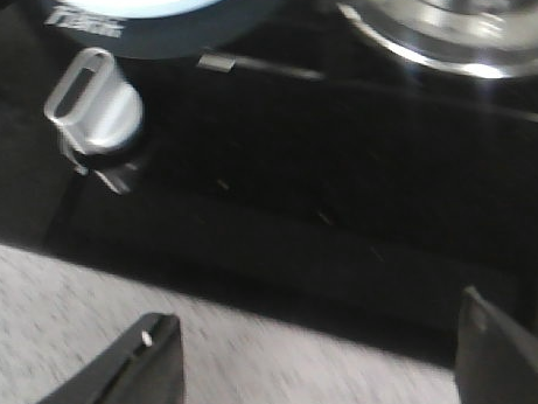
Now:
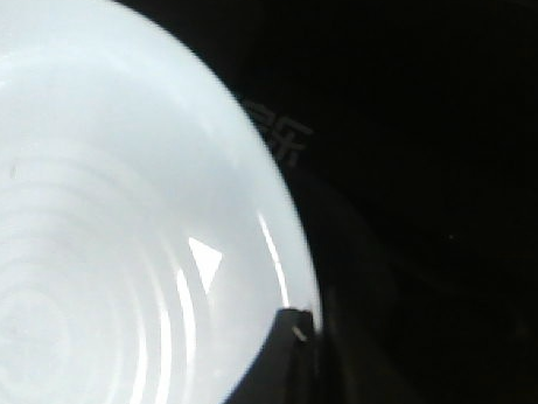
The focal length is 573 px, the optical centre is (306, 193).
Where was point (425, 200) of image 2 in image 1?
[196, 37]
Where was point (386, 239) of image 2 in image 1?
[177, 59]
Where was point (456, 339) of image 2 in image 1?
[221, 95]
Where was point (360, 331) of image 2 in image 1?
on the gripper
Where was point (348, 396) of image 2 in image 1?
on the gripper
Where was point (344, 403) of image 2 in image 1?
on the gripper
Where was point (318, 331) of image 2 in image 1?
on the gripper
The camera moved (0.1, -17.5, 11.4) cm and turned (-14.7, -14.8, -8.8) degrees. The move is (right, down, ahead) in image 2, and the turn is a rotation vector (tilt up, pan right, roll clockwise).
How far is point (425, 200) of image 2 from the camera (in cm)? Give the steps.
Match in image 1: (196, 37)
Lens distortion: small
Corrected for the turn = (196, 37) rotated by (14.7, 14.8, 8.8) degrees = (382, -139)
Disparity in y = -139 - 200 = -339 px
Pixels from centre = -139 - 193 = -332 px
Depth = (focal length × move down - pixels from centre × move ahead) / disparity = (573 × (-17.5) - (-332) × 11.4) / (-339) = (-10027.5 - (-3784.8)) / (-339) = -6242.7 / (-339) = 18.4 cm
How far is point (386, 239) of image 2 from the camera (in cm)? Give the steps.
Match in image 1: (177, 59)
Lens distortion: small
Corrected for the turn = (177, 59) rotated by (14.7, 14.8, 8.8) degrees = (358, -114)
Disparity in y = -114 - 239 = -353 px
Pixels from centre = -114 - 193 = -307 px
Depth = (focal length × move down - pixels from centre × move ahead) / disparity = (573 × (-17.5) - (-307) × 11.4) / (-353) = (-10027.5 - (-3499.8)) / (-353) = -6527.7 / (-353) = 18.5 cm
